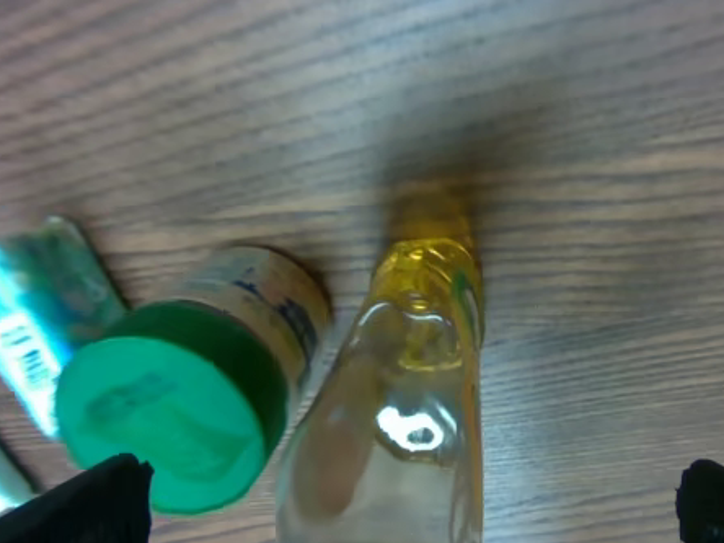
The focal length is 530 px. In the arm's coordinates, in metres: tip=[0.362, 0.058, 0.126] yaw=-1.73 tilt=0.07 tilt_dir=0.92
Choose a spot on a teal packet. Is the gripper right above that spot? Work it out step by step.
Teal packet: at (25, 286)
Spot straight below the gripper: (428, 462)
Offset right in the image ~ -0.150 m
Offset up in the image ~ -0.002 m
Image right, in the arm's axes = (cos(yaw), sin(yaw)) = (cos(-1.73), sin(-1.73)) = (-0.159, -0.987)
Image up, in the arm's axes = (-sin(yaw), cos(yaw)) = (0.987, -0.159)
Move = offset right * image right + offset up * image up = -0.150 * (-0.159, -0.987) + (-0.002) * (0.987, -0.159) = (0.022, 0.148) m
New position = tip + move = (0.362, 0.058) + (0.022, 0.148) = (0.384, 0.206) m
Distance to move = sqrt(0.022**2 + 0.148**2) = 0.150 m
Lined up (within 0.02 m)? 0.150 >= 0.02, so no
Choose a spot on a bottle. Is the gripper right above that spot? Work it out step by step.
Bottle: at (379, 491)
Spot straight below the gripper: (428, 462)
Offset right in the image ~ -0.008 m
Offset up in the image ~ -0.002 m
Image right, in the arm's axes = (cos(yaw), sin(yaw)) = (cos(-1.73), sin(-1.73)) = (-0.159, -0.987)
Image up, in the arm's axes = (-sin(yaw), cos(yaw)) = (0.987, -0.159)
Move = offset right * image right + offset up * image up = -0.008 * (-0.159, -0.987) + (-0.002) * (0.987, -0.159) = (-0.001, 0.008) m
New position = tip + move = (0.362, 0.058) + (-0.001, 0.008) = (0.361, 0.066) m
Distance to move = sqrt((-0.001)**2 + 0.008**2) = 0.008 m
Lined up (within 0.02 m)? 0.008 < 0.02, so yes
